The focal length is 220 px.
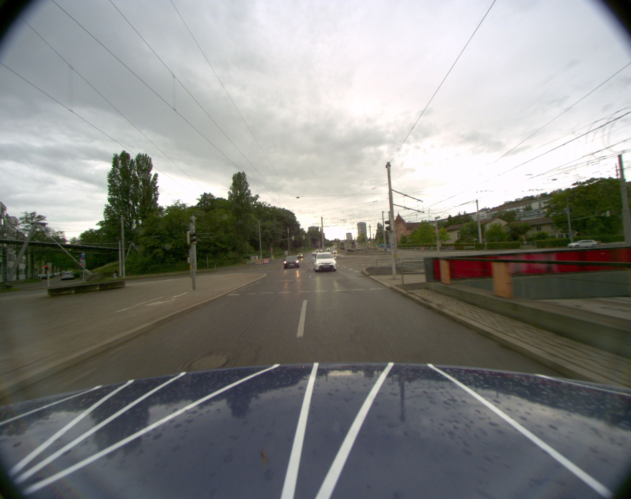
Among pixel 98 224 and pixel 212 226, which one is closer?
pixel 212 226

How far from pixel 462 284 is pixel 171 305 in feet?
31.1

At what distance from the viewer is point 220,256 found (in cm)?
4813

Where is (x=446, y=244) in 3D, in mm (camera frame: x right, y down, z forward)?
(33379, -1930, 56892)

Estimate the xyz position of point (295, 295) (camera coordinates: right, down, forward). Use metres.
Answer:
(-0.81, 1.66, 8.43)

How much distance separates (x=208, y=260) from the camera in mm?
46026

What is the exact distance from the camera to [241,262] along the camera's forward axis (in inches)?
2014

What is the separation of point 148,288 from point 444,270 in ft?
61.8

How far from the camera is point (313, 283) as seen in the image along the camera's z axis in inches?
468

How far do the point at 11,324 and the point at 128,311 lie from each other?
8.63 metres

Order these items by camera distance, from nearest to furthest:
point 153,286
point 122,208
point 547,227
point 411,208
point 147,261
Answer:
point 153,286
point 411,208
point 147,261
point 122,208
point 547,227

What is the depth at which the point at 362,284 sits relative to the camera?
9876 mm

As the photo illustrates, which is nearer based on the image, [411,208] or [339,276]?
[339,276]

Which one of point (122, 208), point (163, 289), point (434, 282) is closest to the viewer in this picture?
point (434, 282)

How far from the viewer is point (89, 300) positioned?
46.5 ft

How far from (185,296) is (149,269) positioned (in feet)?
135

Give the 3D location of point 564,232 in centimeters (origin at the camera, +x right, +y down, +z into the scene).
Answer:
(6534, -524, 5843)

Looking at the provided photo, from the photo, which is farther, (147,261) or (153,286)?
(147,261)

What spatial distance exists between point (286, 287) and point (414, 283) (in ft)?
19.2

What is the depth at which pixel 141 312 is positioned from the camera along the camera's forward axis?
715 centimetres

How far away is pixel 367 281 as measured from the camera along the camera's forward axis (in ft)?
35.5

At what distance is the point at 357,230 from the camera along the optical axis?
233 feet

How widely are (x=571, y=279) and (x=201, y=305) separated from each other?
11381 millimetres
